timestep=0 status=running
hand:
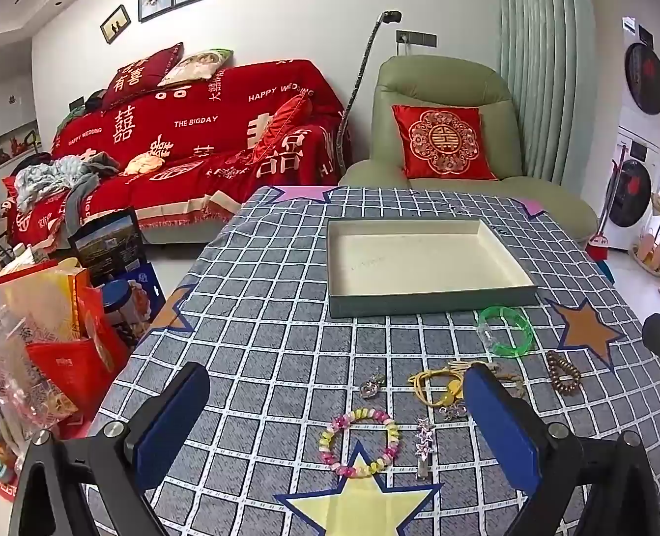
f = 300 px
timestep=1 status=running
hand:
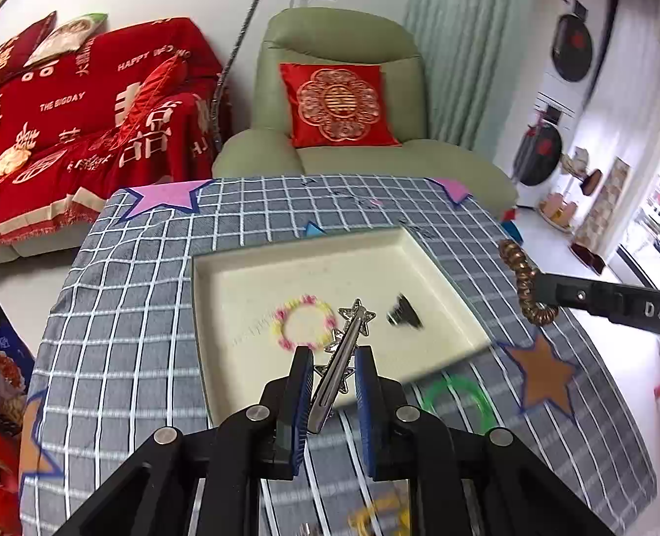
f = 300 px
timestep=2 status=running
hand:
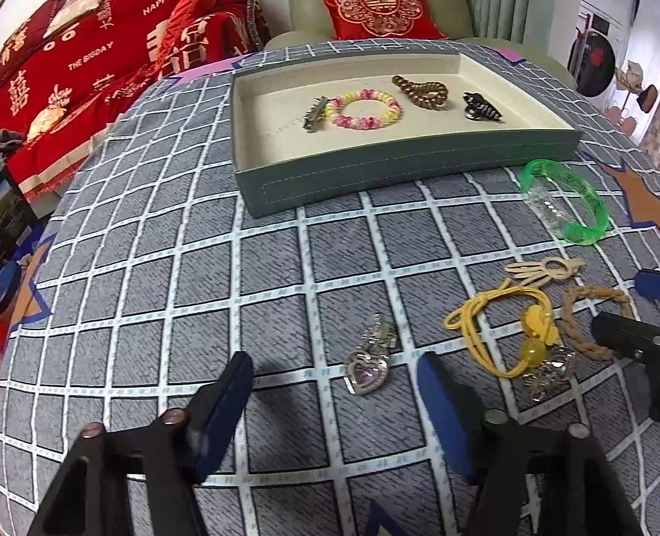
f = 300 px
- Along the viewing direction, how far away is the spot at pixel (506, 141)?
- 17.1 centimeters
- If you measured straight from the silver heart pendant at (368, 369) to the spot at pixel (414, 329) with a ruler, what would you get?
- 2.8 centimeters
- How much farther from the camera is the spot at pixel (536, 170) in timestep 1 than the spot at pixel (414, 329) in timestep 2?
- 154.8 centimeters
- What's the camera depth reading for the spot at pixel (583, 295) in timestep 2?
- 12.9 centimeters
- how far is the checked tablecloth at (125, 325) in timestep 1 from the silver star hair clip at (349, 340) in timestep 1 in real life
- 28.0 centimeters
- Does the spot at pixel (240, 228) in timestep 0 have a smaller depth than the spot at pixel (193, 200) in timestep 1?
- No
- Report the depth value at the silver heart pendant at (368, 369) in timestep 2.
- 12.0 centimeters
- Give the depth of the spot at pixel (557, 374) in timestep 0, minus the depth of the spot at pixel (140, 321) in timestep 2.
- 11.4 centimeters
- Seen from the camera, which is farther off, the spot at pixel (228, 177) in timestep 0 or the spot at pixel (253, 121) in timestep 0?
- The spot at pixel (253, 121) in timestep 0
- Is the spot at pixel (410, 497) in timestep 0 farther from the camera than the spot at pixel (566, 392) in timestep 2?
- Yes
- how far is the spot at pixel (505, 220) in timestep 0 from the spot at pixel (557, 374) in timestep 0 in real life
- 41.9 centimeters
